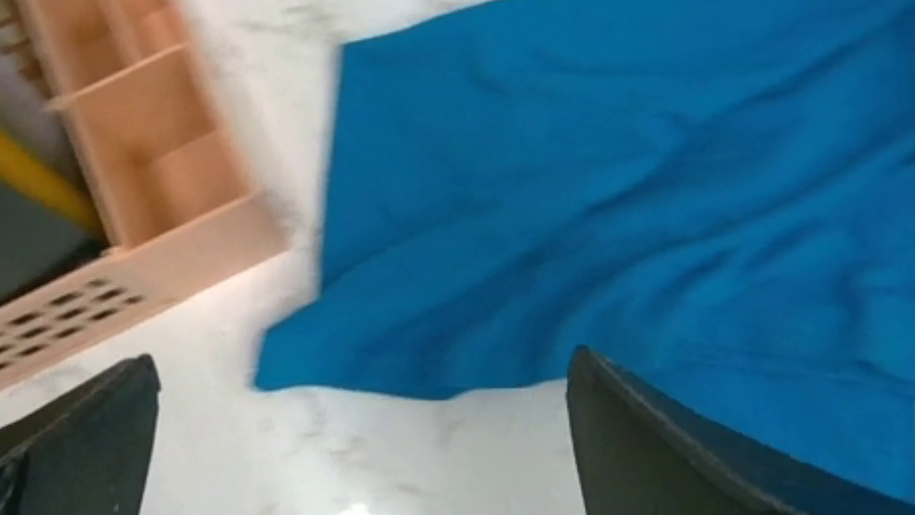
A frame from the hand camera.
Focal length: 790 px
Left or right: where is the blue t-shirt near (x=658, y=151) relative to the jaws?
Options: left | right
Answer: right
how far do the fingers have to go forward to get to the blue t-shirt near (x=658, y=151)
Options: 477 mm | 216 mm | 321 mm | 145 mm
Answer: 216 mm
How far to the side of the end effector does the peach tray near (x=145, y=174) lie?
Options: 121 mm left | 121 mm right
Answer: 121 mm left
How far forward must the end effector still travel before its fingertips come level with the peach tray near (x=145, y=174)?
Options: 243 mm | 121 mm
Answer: 243 mm
